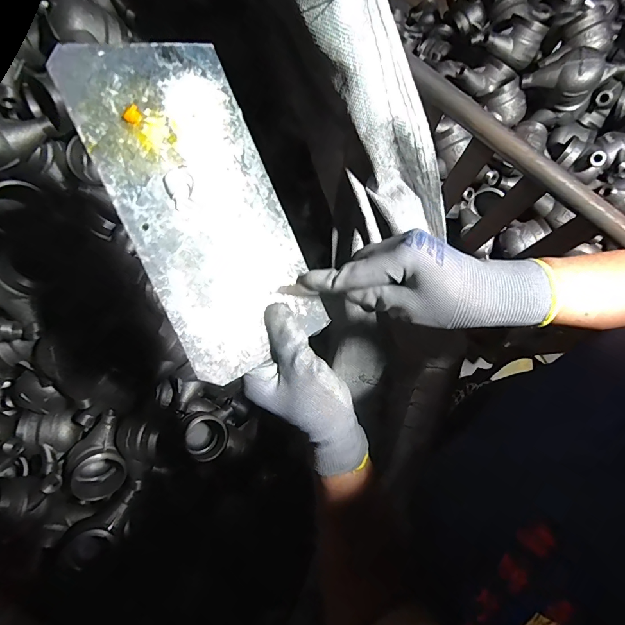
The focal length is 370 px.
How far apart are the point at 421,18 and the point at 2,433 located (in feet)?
5.717

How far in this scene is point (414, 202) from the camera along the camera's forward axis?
1.589 feet

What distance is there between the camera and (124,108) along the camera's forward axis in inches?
9.80

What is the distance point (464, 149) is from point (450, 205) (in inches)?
4.85

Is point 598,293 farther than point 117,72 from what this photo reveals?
Yes

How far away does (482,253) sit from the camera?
2.710ft

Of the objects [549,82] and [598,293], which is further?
[549,82]

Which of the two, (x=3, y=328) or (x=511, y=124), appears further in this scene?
(x=511, y=124)

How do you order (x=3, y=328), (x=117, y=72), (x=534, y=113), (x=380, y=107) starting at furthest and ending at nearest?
(x=534, y=113) > (x=3, y=328) > (x=380, y=107) > (x=117, y=72)

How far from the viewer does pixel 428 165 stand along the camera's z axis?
0.446 meters

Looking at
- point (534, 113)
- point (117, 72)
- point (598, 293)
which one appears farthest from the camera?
point (534, 113)

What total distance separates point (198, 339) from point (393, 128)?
32.3 cm

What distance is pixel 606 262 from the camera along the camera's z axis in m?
0.290

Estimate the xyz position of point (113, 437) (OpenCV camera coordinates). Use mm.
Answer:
(-361, 227, 672)

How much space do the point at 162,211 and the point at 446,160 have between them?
0.660m

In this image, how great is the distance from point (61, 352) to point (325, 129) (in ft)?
1.682

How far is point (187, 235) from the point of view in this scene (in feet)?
0.866

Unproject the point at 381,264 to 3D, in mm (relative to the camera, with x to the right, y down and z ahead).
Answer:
(51, -35, 273)

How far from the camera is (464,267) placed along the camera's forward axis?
271 millimetres

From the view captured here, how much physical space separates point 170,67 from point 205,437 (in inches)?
27.64

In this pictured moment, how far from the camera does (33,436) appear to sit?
25.89 inches

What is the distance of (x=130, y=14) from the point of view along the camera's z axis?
553mm

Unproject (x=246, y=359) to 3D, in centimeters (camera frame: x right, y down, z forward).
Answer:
(-5.0, 3.5, 27.7)
